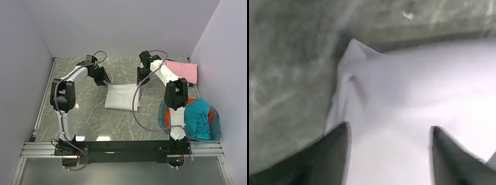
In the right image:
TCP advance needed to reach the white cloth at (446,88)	72 mm
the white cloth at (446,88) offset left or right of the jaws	right by 41 mm
